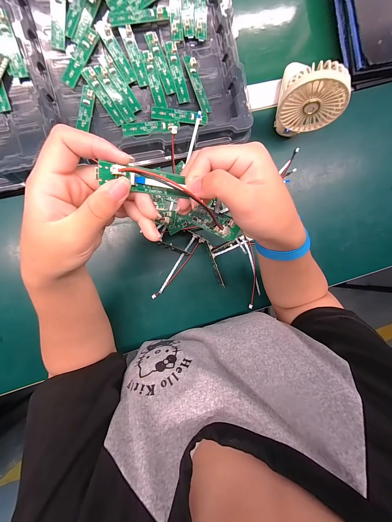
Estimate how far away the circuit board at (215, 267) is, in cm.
35.8
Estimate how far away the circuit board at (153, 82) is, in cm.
30.6
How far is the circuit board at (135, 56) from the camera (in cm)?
30.1
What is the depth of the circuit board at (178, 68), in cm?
30.7
